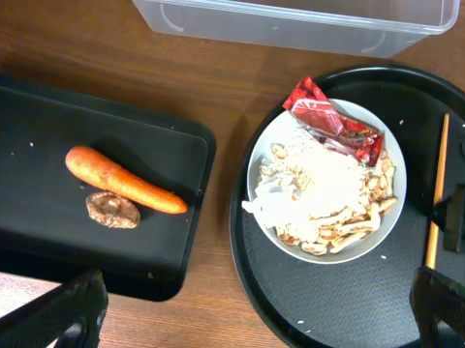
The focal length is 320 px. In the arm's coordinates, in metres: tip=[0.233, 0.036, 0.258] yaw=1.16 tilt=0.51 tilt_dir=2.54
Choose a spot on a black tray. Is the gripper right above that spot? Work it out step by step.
Black tray: pixel (10, 126)
Going straight down, the gripper lands at: (236, 215)
Error right in the image ≈ -0.246 m
Error up in the image ≈ 0.094 m
Image right, in the arm's axes = (cos(yaw), sin(yaw)) = (cos(1.16), sin(1.16)) = (0.399, 0.917)
Image up, in the arm's axes = (-sin(yaw), cos(yaw)) = (-0.917, 0.399)
Move = error right * image right + error up * image up = -0.246 * (0.399, 0.917) + 0.094 * (-0.917, 0.399) = (-0.184, -0.188) m
New position = tip + move = (0.233, 0.036) + (-0.184, -0.188) = (0.049, -0.152) m
Length of the move = sqrt((-0.184)^2 + (-0.188)^2) = 0.263 m
Lined up (within 0.02 m)? 0.263 >= 0.02, so no
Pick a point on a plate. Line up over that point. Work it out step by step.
Plate: pixel (256, 163)
Going straight down, the gripper lands at: (236, 215)
Error right in the image ≈ 0.021 m
Error up in the image ≈ 0.057 m
Image right, in the arm's axes = (cos(yaw), sin(yaw)) = (cos(1.16), sin(1.16)) = (0.399, 0.917)
Image up, in the arm's axes = (-sin(yaw), cos(yaw)) = (-0.917, 0.399)
Move = error right * image right + error up * image up = 0.021 * (0.399, 0.917) + 0.057 * (-0.917, 0.399) = (-0.044, 0.042) m
New position = tip + move = (0.233, 0.036) + (-0.044, 0.042) = (0.189, 0.078) m
Length of the move = sqrt((-0.044)^2 + 0.042^2) = 0.061 m
Lined up to begin with (within 0.02 m)? 0.061 >= 0.02, so no
